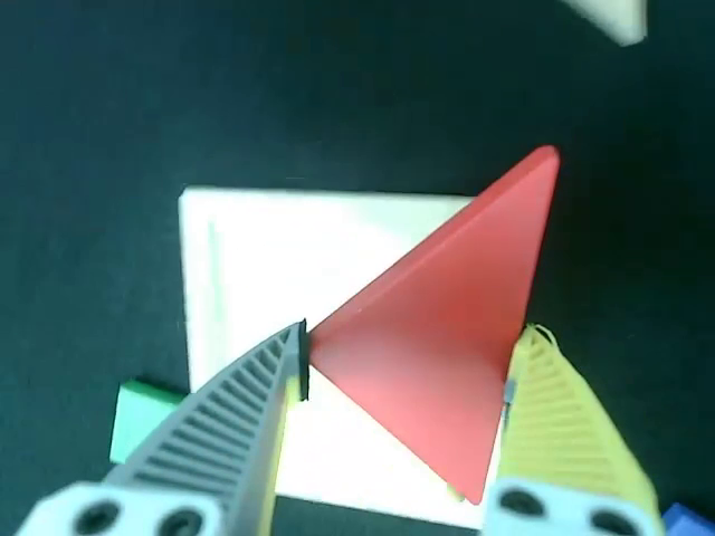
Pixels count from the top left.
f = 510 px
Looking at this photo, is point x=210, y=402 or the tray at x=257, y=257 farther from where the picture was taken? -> the tray at x=257, y=257
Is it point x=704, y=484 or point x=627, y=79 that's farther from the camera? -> point x=704, y=484
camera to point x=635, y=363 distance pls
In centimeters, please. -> roughly 16.9 cm
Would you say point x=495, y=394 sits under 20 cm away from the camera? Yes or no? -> yes
